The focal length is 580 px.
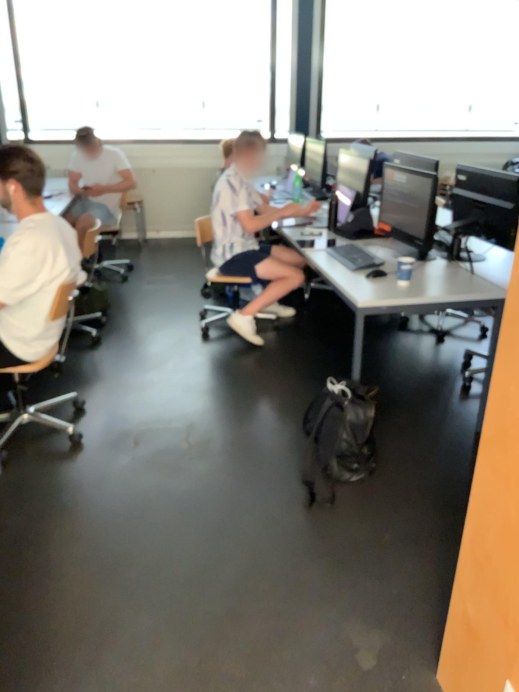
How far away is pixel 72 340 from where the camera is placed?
3496 mm

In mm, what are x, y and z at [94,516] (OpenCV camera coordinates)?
(-648, 704, 2309)

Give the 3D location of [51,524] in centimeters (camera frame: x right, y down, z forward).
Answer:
(-80, 72, 226)

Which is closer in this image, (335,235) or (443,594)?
(443,594)

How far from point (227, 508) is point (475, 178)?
2134mm

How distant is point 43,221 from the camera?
2467 millimetres

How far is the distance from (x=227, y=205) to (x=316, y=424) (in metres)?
1.85

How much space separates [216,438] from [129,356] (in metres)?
1.13

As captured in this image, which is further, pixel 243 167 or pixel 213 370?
pixel 243 167

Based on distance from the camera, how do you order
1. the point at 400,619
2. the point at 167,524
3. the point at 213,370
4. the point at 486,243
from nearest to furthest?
the point at 400,619 → the point at 167,524 → the point at 486,243 → the point at 213,370

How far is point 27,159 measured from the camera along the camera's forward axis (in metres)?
2.44

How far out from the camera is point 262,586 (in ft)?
6.51

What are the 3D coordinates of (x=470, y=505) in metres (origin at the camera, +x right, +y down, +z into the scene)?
(0.52, 0.41, 1.44)

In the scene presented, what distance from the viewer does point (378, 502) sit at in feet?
7.87

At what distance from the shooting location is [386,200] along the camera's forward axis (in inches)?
131

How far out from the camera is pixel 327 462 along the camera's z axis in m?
2.48

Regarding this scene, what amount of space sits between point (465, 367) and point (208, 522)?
202 cm

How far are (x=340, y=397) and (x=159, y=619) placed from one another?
111cm

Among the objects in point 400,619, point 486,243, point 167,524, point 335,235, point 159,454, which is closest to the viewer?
point 400,619

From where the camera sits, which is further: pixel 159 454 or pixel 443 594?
pixel 159 454

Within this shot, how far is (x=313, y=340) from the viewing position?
3.99 meters

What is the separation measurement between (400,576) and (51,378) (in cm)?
212

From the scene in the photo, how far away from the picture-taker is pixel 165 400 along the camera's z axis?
3207 millimetres
